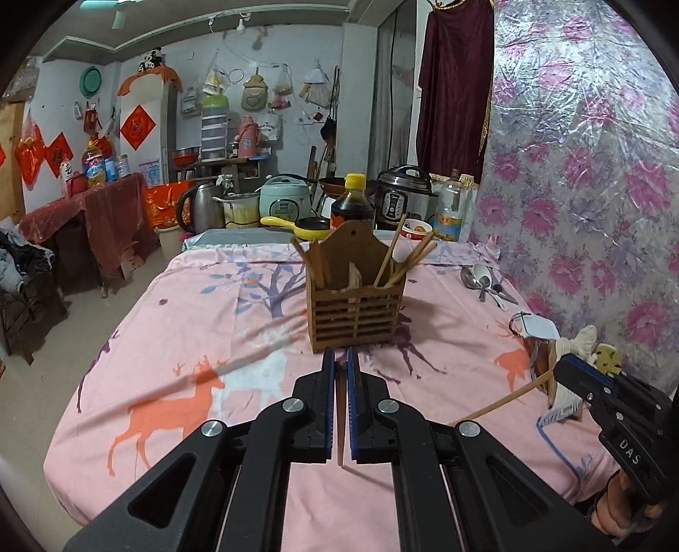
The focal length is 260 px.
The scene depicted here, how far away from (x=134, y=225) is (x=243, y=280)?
1713 mm

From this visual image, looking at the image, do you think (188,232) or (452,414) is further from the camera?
(188,232)

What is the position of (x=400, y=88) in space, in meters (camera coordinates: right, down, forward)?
(0.564, -1.894, 1.892)

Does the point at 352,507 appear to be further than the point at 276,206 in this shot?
No

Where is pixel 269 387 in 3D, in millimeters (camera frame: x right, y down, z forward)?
(-102, 142, 348)

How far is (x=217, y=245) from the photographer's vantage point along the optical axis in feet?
2.589

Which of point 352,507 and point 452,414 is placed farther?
point 452,414

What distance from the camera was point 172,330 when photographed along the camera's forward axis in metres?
0.419

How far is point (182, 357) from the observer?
1.201ft

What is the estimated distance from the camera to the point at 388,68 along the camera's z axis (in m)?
1.749

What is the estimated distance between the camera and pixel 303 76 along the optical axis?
6.024ft

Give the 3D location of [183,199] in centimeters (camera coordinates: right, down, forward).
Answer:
(-64.6, -36.6, 88.5)

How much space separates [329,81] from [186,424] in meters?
2.676

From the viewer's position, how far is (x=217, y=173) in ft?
6.155

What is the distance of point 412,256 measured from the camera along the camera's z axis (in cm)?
36.4

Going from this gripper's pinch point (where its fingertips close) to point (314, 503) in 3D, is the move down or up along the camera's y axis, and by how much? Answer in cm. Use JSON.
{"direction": "down", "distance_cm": 19.5}

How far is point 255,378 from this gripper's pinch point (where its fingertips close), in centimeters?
27.9

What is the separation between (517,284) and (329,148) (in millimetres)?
2135

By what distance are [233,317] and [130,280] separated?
176.2cm

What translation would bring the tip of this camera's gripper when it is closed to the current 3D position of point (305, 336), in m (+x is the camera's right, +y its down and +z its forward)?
(-0.062, 0.049, 0.317)

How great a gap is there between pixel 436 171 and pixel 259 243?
846 millimetres

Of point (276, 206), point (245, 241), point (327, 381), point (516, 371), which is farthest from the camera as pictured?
point (276, 206)

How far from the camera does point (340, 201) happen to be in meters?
0.410

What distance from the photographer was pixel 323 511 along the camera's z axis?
0.661 feet

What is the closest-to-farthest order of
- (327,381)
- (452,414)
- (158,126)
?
(327,381)
(452,414)
(158,126)

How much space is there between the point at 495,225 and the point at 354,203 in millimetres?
605

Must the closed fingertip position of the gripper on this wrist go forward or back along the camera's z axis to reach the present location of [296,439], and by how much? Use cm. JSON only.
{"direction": "back", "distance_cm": 6.5}
